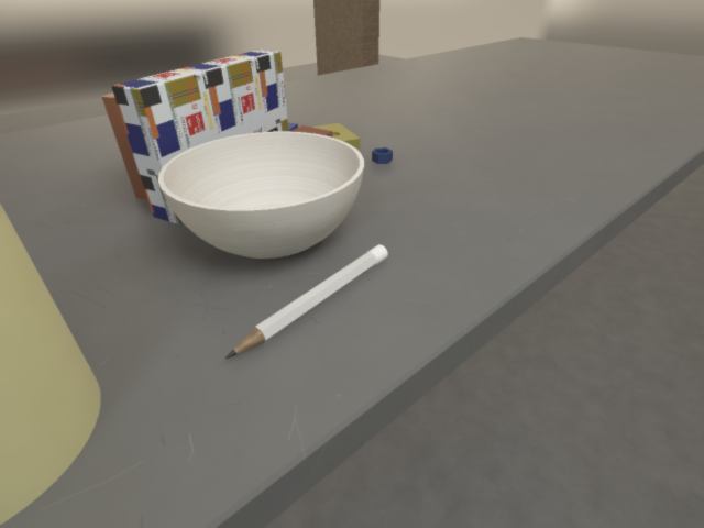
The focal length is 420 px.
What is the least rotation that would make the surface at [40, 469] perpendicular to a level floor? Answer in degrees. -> approximately 0°
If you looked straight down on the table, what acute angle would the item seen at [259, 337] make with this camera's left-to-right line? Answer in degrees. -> approximately 49°
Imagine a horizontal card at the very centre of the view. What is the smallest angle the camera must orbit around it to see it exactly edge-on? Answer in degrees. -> approximately 35°
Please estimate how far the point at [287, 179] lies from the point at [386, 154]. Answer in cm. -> approximately 12.4cm
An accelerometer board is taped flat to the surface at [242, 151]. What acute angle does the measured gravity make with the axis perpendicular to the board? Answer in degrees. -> approximately 77°
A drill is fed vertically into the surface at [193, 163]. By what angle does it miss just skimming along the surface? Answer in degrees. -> approximately 9°
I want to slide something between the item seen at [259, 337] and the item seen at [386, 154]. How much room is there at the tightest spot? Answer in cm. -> approximately 16.7cm
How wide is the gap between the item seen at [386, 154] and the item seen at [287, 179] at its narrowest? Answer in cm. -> approximately 10.2cm
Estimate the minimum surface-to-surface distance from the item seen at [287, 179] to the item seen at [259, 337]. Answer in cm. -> approximately 2.5cm
